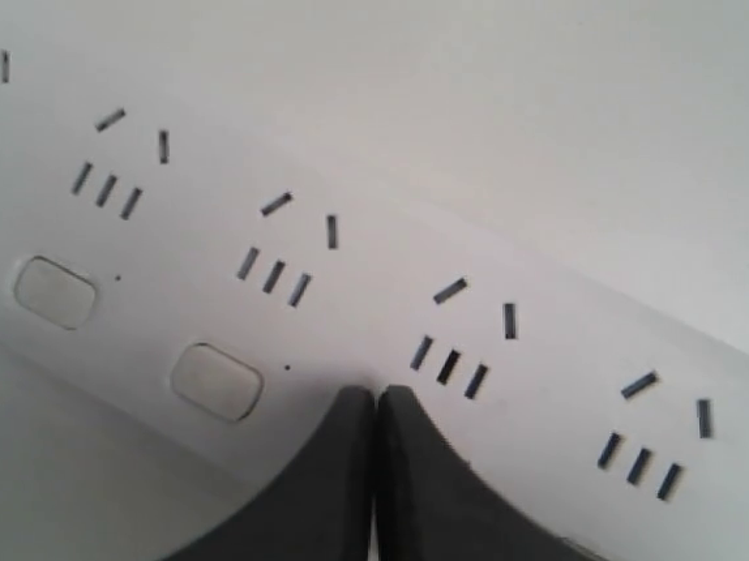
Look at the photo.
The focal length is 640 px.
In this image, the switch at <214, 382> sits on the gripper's left.
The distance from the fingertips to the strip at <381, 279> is 4 centimetres.
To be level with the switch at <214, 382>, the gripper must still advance 2 centimetres.
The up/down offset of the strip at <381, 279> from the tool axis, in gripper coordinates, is 3 centimetres up.
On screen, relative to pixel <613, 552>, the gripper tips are higher.
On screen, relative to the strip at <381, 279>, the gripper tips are lower.
